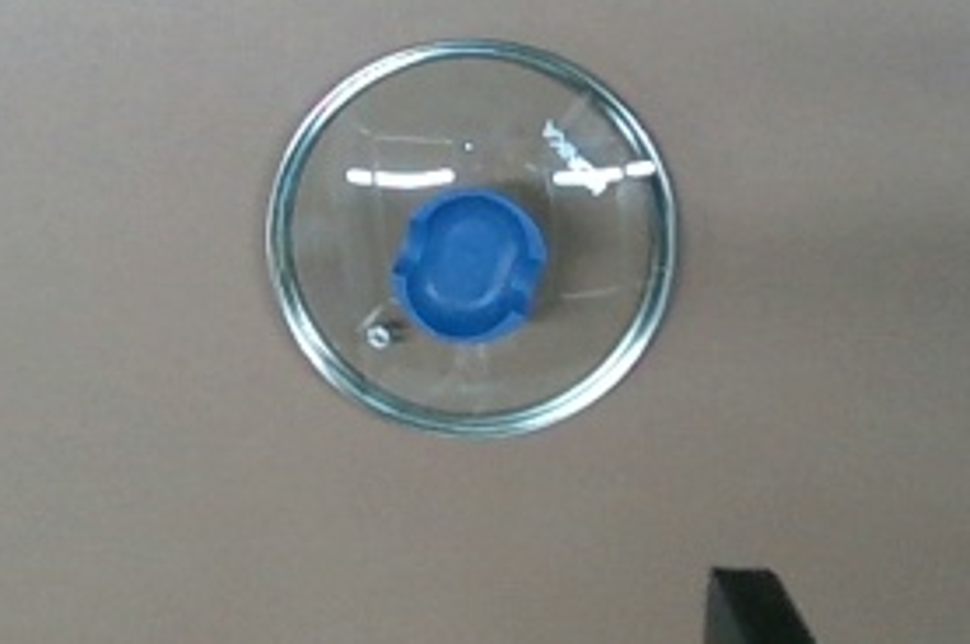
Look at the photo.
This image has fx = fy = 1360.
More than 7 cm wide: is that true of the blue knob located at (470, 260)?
no
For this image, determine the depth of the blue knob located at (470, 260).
approximately 52.4 cm
